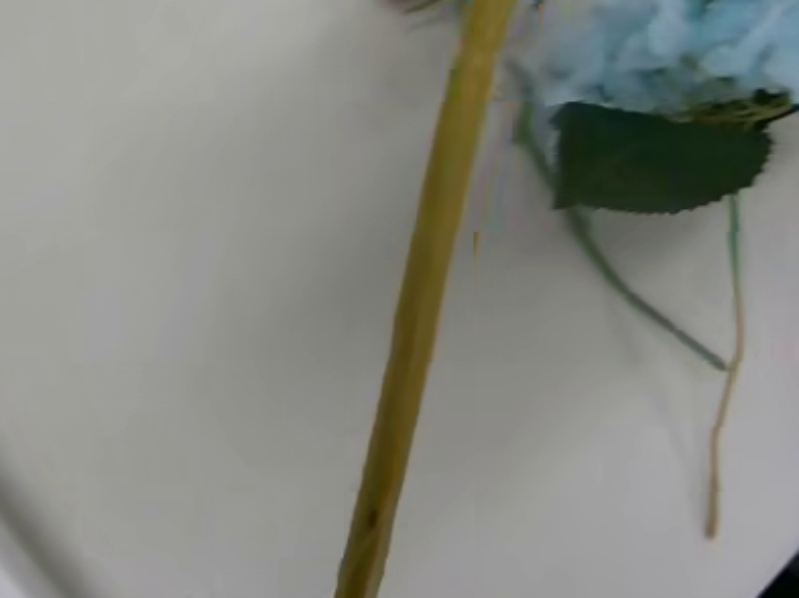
Checking the broad leaf seen at [596, 157] against the stem seen at [716, 491], the one with less depth is the broad leaf.
The z-distance from the camera to the blue flower seen at [682, 31] is 35.0 cm.
The span of the broad leaf seen at [596, 157] along its longest direction is 8.5 cm.
